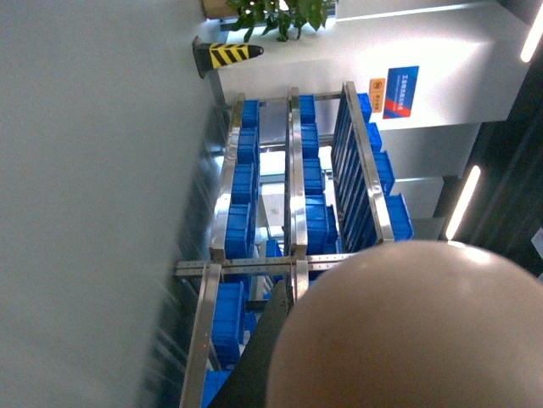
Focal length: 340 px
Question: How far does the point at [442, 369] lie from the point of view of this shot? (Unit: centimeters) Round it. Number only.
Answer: 6

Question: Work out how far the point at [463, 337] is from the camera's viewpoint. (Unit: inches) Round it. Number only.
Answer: 3

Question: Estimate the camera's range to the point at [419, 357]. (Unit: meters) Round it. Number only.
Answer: 0.07

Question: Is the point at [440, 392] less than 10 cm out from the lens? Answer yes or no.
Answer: Yes.

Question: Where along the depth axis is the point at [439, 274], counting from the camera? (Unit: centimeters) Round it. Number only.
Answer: 8

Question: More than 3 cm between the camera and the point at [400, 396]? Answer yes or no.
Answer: Yes.

